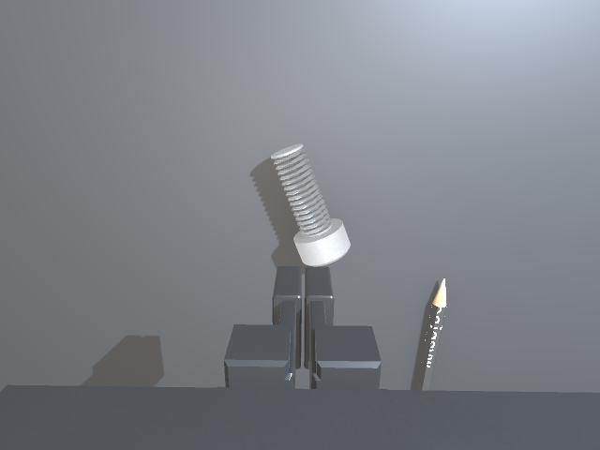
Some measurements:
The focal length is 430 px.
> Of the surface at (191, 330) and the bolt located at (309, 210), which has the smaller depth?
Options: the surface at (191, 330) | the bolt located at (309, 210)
the bolt located at (309, 210)
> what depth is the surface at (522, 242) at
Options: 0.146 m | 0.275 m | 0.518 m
0.275 m
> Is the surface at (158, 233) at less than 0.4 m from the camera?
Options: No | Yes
Yes
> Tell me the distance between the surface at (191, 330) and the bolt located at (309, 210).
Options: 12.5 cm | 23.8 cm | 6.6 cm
12.5 cm
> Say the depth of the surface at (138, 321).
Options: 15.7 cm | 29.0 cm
29.0 cm
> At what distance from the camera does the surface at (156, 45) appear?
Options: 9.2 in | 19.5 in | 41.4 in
9.2 in
